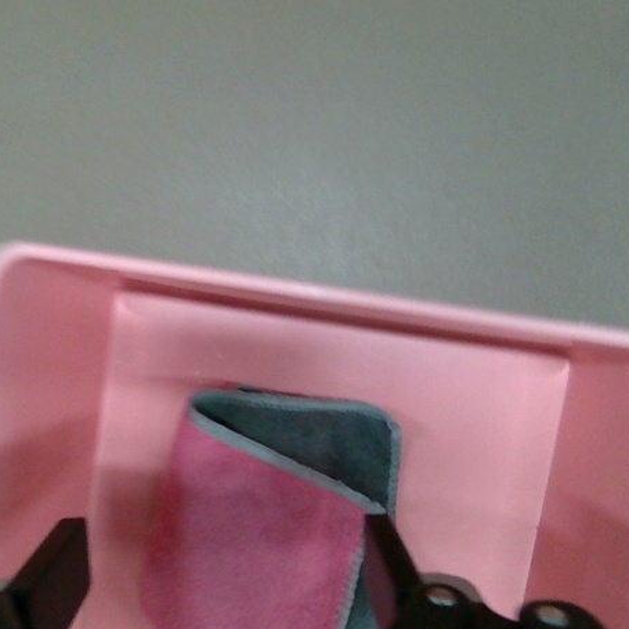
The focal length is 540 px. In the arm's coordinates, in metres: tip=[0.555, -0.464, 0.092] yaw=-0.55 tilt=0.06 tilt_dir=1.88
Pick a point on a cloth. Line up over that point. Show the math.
Cloth: at (260, 552)
Spot straight below the gripper: (242, 466)
Offset right in the picture ~ 0.006 m
Offset up in the picture ~ -0.037 m
Picture right, in the arm's axes = (cos(yaw), sin(yaw)) = (cos(-0.55), sin(-0.55)) = (0.853, -0.523)
Picture up, in the arm's axes = (-sin(yaw), cos(yaw)) = (0.523, 0.853)
Move = offset right * picture right + offset up * picture up = 0.006 * (0.853, -0.523) + (-0.037) * (0.523, 0.853) = (-0.014, -0.035) m
Target = tip + move = (0.555, -0.464) + (-0.014, -0.035) = (0.541, -0.499) m
Distance to move = sqrt((-0.014)**2 + (-0.035)**2) = 0.038 m
Lined up to begin with (within 0.02 m)? 0.038 >= 0.02, so no
